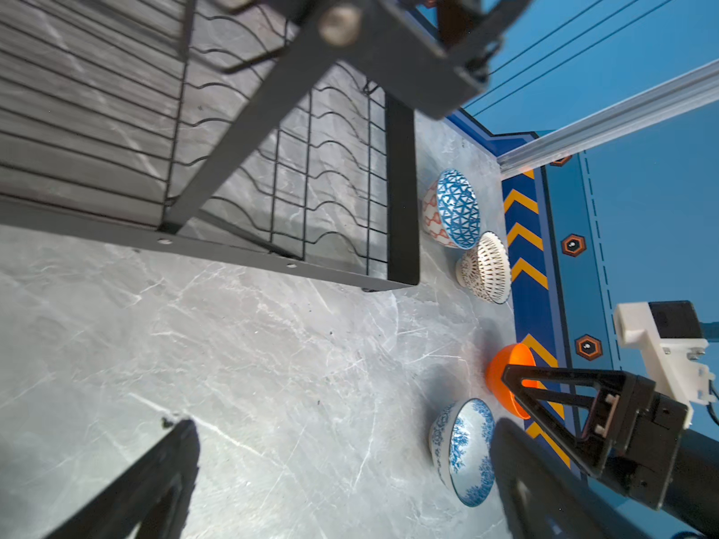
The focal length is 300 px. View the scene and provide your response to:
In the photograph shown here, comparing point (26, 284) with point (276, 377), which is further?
point (276, 377)

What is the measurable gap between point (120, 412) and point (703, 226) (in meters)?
0.833

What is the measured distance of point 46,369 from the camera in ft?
0.631

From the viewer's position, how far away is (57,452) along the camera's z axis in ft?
0.626

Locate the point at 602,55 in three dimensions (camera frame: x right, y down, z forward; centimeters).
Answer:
(39.4, -32.6, 50.3)

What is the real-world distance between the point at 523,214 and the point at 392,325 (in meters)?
0.522

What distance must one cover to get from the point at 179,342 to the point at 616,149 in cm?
82.2

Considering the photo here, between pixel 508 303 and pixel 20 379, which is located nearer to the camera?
pixel 20 379

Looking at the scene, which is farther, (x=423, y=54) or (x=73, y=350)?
(x=73, y=350)

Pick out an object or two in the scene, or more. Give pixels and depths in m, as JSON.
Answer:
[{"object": "hexagon badges", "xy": [573, 244], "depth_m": 0.663}]

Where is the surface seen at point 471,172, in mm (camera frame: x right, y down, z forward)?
(229, -188, 630)

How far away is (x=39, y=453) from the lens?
186mm

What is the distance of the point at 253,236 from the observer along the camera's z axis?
29.9 centimetres

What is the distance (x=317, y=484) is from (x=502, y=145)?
74.8 centimetres

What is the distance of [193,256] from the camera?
256mm

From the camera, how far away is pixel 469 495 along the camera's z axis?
400 millimetres

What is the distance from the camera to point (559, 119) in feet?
2.125

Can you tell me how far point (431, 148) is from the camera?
1.784 feet
